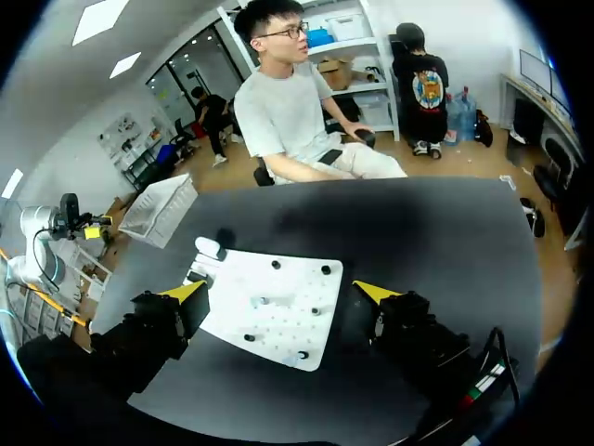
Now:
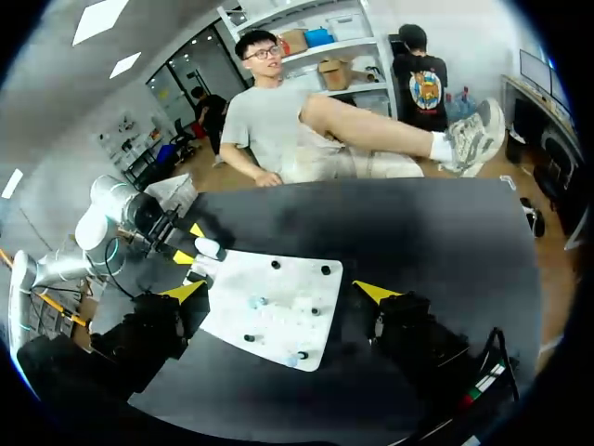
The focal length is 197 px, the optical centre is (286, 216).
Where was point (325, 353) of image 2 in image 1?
[325, 353]
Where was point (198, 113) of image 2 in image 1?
[198, 113]
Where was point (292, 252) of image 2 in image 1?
[293, 252]
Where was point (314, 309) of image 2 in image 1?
[314, 309]
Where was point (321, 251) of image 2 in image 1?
[322, 251]
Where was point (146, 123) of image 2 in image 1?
[146, 123]
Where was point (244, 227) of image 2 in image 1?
[244, 227]
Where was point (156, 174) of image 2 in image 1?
[156, 174]
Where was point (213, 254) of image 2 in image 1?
[213, 253]
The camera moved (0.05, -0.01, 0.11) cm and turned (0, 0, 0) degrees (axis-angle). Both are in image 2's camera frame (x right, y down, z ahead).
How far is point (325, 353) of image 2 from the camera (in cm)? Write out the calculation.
In image 1: (325, 353)
Lens distortion: too large to triangulate
Depth ≈ 19.7 cm
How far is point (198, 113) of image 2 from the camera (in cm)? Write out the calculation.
In image 1: (198, 113)
Lens distortion: too large to triangulate
Depth ≈ 252.1 cm
